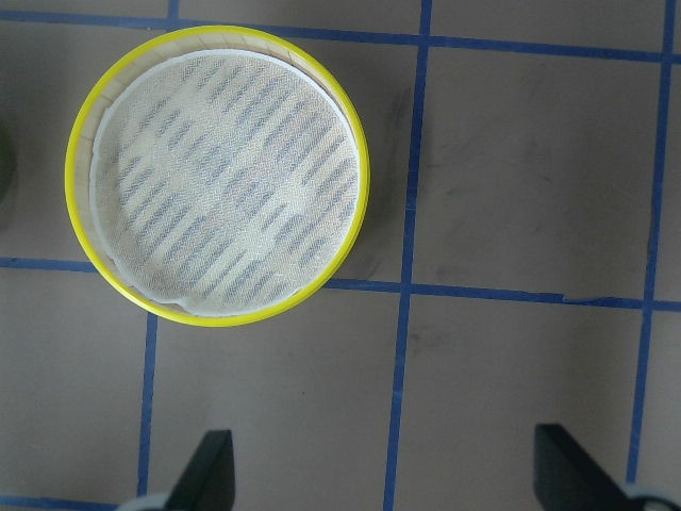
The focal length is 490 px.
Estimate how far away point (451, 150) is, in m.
0.47
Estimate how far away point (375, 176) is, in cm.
47.3
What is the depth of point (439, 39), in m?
0.47
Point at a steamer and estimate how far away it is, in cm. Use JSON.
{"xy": [362, 203], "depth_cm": 37.6}
